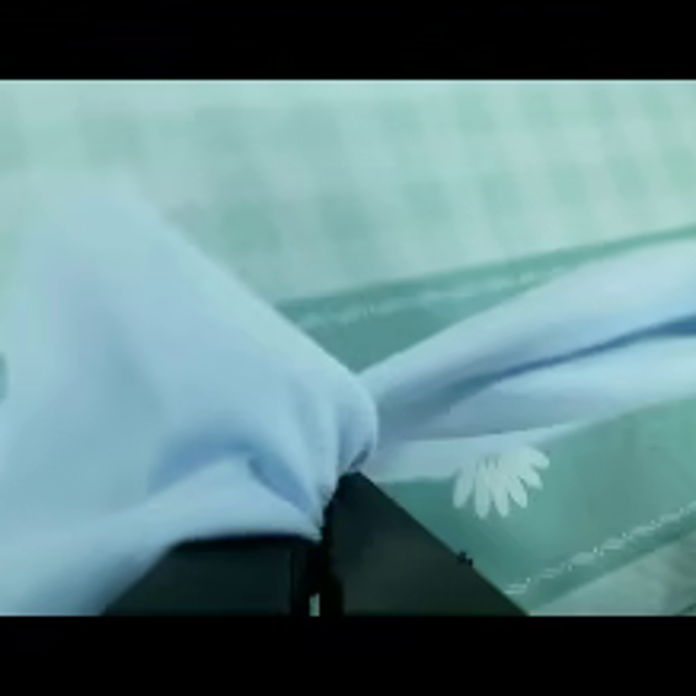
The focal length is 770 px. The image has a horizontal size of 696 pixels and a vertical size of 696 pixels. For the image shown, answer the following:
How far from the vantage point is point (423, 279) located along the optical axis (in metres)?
0.594

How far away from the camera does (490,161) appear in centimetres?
66.2

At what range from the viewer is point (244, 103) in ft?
1.858

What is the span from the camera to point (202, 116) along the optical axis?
21.64 inches

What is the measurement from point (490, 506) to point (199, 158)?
32.5 centimetres

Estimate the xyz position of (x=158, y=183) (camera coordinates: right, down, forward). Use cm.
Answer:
(-12.9, -11.2, 52.0)

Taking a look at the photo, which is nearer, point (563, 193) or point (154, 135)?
point (154, 135)

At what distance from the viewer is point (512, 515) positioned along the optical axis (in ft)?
1.861

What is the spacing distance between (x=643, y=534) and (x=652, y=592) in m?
0.044

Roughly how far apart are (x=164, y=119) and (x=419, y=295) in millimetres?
225

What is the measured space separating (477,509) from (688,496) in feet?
0.716

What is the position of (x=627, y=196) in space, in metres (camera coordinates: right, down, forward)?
(0.261, -0.142, 0.728)

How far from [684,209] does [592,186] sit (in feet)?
0.386

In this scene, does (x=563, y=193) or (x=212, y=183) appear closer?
(x=212, y=183)

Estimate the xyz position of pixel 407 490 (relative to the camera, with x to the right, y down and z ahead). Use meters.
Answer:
(0.041, 0.099, 0.532)

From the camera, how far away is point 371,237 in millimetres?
584

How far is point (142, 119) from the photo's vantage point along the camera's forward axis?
20.85 inches

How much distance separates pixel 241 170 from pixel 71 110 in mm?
120

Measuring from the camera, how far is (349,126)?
0.607 metres

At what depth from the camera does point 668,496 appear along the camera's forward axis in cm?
64.5
